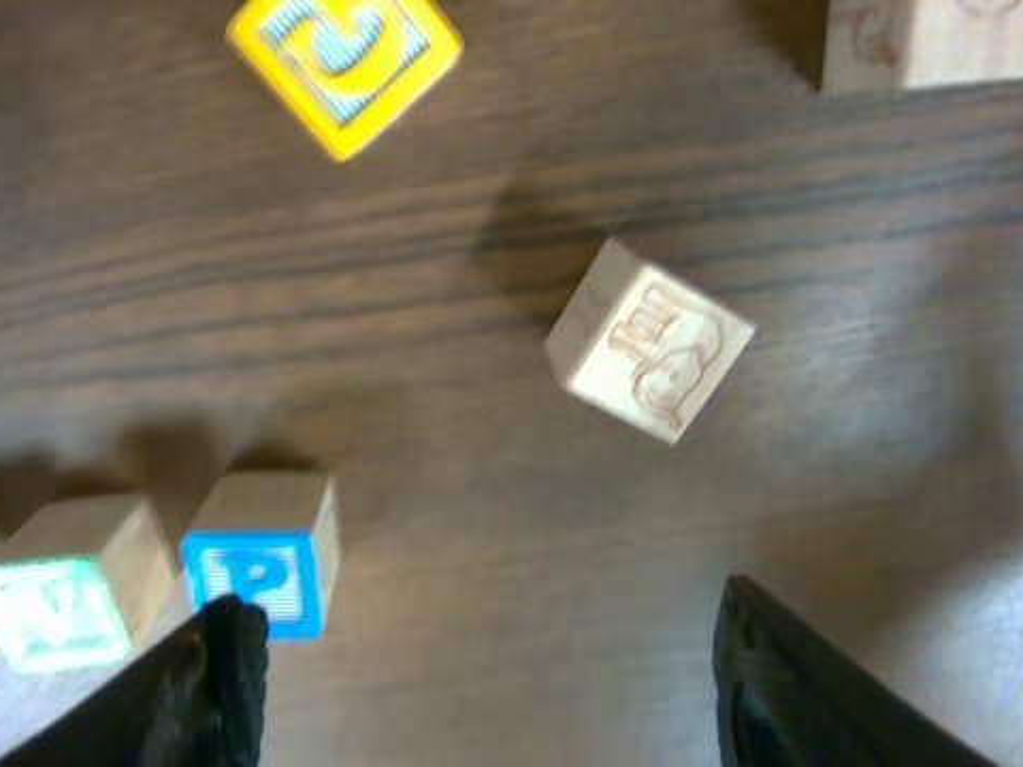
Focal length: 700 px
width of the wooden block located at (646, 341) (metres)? I'd say 0.038 metres.
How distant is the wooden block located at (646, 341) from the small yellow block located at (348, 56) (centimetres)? Close to 8.1 centimetres.
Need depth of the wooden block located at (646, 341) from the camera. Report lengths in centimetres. Depth: 14.6 centimetres.
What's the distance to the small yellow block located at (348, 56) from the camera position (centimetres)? Somewhere near 12.3 centimetres.
